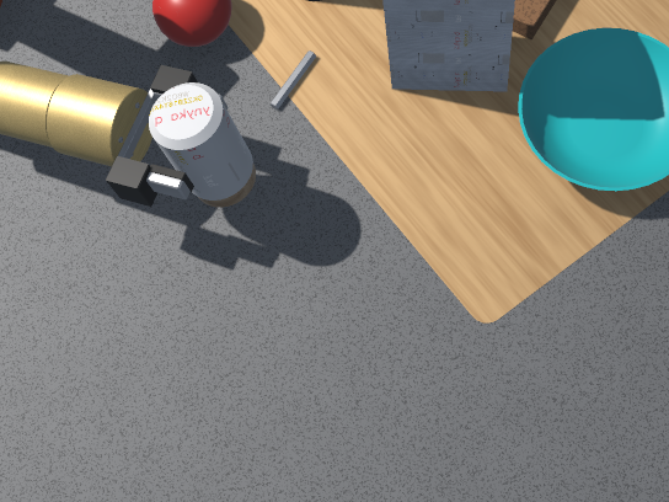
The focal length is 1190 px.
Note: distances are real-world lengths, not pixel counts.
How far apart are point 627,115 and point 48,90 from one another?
501 mm

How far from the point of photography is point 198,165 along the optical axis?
943 millimetres

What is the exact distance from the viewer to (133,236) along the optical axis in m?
1.054

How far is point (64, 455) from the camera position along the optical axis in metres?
0.990

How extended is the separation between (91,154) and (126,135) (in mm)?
33

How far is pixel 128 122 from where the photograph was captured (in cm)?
99.0

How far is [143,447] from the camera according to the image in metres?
0.986

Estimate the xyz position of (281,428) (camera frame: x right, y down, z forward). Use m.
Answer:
(-0.044, 0.147, 0.981)

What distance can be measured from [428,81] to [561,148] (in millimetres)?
132

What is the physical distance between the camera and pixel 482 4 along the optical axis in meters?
0.937

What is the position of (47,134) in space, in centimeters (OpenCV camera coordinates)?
(-24.3, -9.8, 100.2)

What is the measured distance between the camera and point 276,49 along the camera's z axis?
1107 mm

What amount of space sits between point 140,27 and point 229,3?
0.330ft

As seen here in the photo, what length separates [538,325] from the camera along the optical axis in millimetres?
991

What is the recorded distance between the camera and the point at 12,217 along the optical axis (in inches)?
42.22

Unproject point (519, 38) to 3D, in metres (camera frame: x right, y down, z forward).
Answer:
(0.169, -0.194, 1.087)
